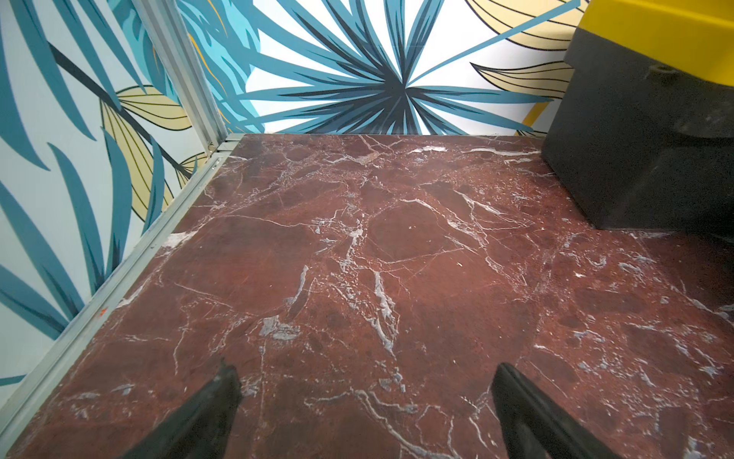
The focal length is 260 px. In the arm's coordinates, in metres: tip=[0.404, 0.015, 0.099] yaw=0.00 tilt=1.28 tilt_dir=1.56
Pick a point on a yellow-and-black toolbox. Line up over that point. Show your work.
Yellow-and-black toolbox: pixel (643, 138)
Going straight down, the gripper lands at: (365, 428)
Gap right in the picture ≈ 0.220 m
Gap up in the picture ≈ 0.158 m
Picture right, in the arm's axes = (cos(yaw), sin(yaw)) = (cos(0.00), sin(0.00)) = (1.000, 0.000)
Picture up, in the arm's axes = (-sin(yaw), cos(yaw)) = (0.000, 1.000)
Move = gap right × picture right + gap up × picture up = 0.220 × (1.000, 0.000) + 0.158 × (0.000, 1.000) = (0.220, 0.158) m
Goal = tip + move = (0.404, 0.015) + (0.220, 0.158) = (0.624, 0.173) m
Length of the move = √(0.220² + 0.158²) = 0.271 m
Lined up already (within 0.02 m)? 0.271 ≥ 0.02, so no
